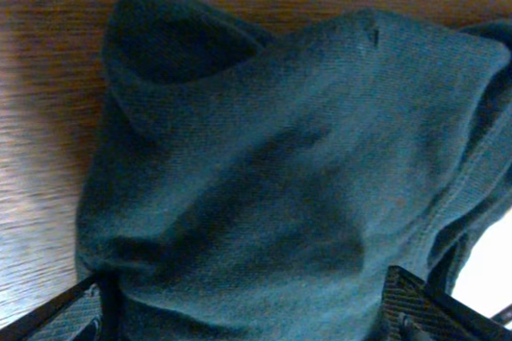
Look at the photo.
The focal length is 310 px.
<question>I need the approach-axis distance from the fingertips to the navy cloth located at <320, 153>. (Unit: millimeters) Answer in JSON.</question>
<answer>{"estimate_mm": 24}</answer>
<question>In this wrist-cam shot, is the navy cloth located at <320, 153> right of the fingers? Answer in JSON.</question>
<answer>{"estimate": true}</answer>
